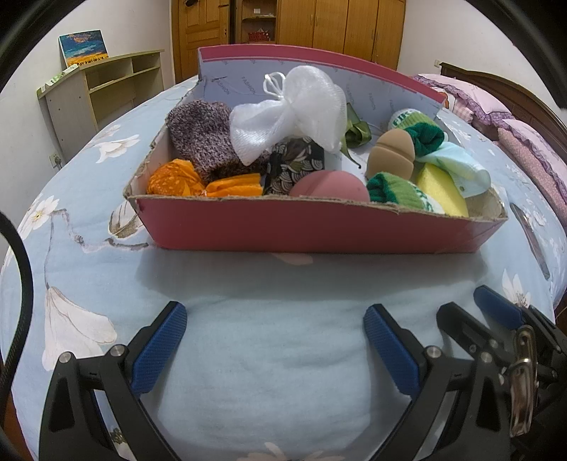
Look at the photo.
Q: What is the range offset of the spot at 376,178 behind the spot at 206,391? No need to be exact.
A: 55 millimeters
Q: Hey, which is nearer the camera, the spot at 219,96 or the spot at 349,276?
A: the spot at 349,276
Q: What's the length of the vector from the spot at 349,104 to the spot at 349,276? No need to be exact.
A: 188 millimeters
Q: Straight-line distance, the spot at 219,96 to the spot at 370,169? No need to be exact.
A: 166 millimeters
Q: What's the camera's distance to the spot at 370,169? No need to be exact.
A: 162 millimeters
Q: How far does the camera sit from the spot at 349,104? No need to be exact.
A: 191 millimeters
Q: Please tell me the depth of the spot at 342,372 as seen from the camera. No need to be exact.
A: 88 millimeters
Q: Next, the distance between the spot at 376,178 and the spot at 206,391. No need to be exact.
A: 161 millimeters
